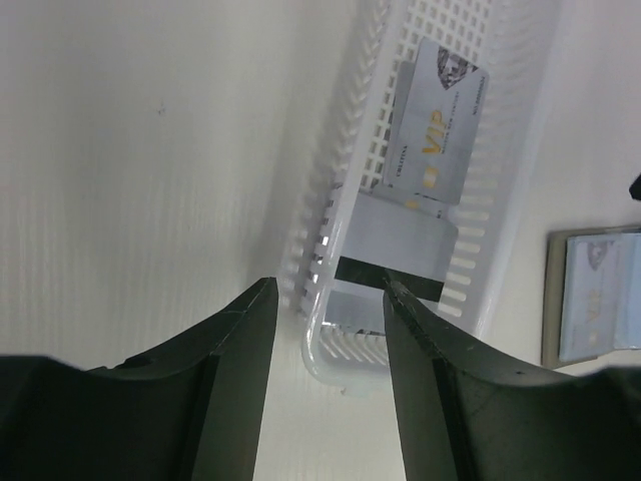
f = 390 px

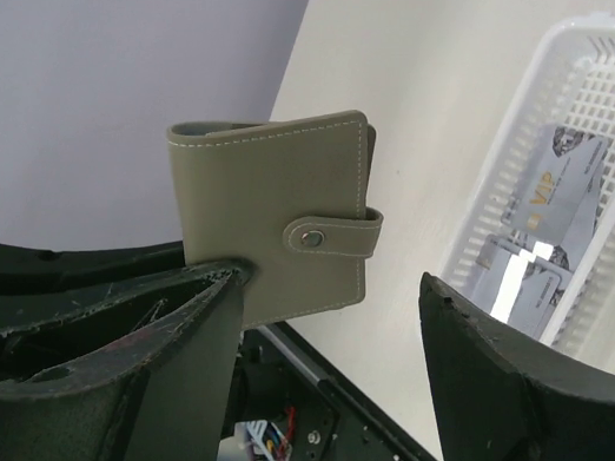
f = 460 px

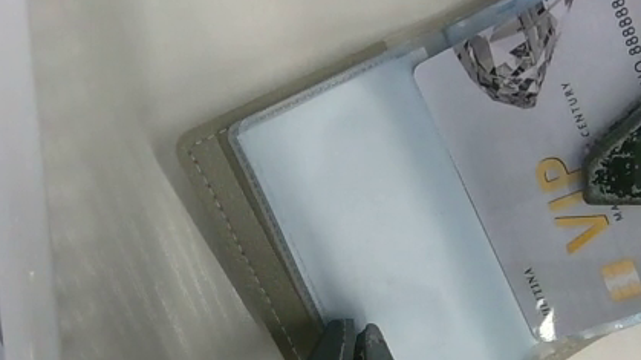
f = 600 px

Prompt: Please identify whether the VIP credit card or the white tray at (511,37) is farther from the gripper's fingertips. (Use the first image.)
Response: white tray

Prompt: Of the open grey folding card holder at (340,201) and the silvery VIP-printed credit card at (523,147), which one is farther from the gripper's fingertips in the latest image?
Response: silvery VIP-printed credit card

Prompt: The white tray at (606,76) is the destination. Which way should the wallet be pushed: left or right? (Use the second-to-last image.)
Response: right

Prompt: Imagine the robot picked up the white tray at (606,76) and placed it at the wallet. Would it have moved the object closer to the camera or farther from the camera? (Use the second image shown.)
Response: closer

